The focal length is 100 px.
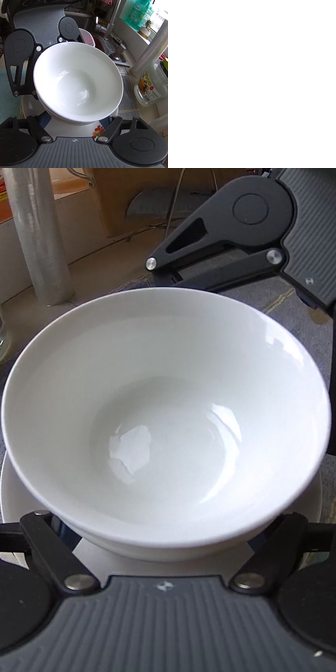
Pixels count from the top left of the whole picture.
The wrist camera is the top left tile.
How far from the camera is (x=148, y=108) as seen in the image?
26.9 centimetres

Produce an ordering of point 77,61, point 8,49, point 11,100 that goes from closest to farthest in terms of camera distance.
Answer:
point 8,49, point 77,61, point 11,100

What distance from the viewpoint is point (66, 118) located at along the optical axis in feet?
0.247

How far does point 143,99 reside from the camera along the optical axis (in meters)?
0.256

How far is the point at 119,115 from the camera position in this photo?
0.223m

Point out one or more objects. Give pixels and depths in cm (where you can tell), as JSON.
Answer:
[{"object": "window sill", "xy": [146, 38]}, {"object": "steel sink", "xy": [119, 62], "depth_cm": 34.1}]

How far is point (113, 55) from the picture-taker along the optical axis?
0.365 m

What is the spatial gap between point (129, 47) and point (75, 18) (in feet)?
1.669

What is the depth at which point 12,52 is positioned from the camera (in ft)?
0.289

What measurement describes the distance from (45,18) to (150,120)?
0.370m

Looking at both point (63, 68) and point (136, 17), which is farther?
point (136, 17)

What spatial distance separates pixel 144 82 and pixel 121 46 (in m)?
0.164

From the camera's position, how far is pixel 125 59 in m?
0.369

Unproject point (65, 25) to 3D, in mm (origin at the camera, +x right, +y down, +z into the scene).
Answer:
(-27, -97, 135)

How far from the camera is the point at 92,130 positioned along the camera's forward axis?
162mm

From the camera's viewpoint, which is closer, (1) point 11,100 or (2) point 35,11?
(2) point 35,11

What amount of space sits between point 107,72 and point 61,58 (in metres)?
0.067

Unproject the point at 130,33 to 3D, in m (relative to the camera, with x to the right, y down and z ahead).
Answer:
(0.255, -0.273, 0.424)
